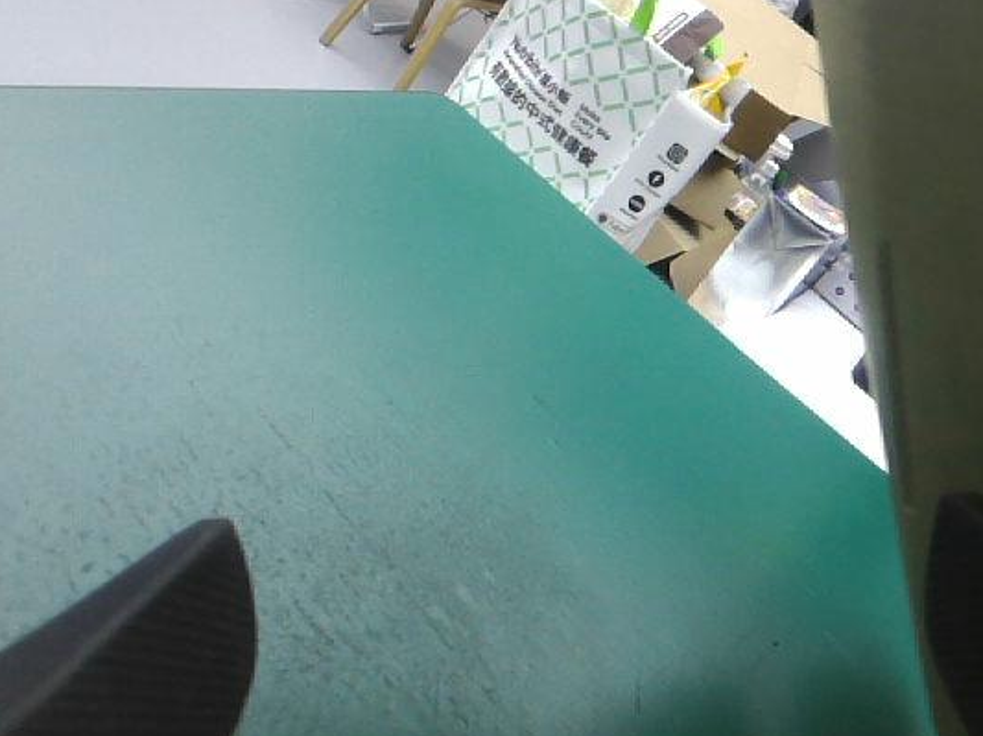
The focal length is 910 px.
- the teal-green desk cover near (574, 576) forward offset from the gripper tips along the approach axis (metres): 0.315
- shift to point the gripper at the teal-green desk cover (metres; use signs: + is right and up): 0.000, -0.227
